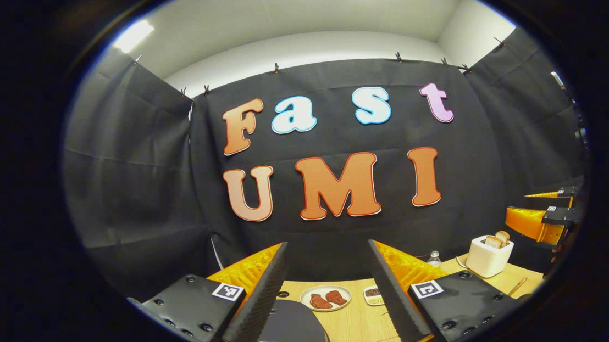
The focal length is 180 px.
From the lens, the plate near (326, 298) is about 563 millimeters away.
Looking through the camera, the bottle near (435, 259) is about 492 millimeters away.
The distance from the camera to the surface at (422, 95) comes out to 759 millimeters.
From where the picture was taken, the surface at (330, 117) is about 839 millimeters away.
The estimated depth of the surface at (291, 64) from the camera is 1090 millimeters.
The camera sees the surface at (309, 235) at a depth of 782 millimeters.
In camera coordinates, the surface at (194, 246) has a depth of 787 millimeters.
The range from the camera to the surface at (396, 109) is 780 millimeters.
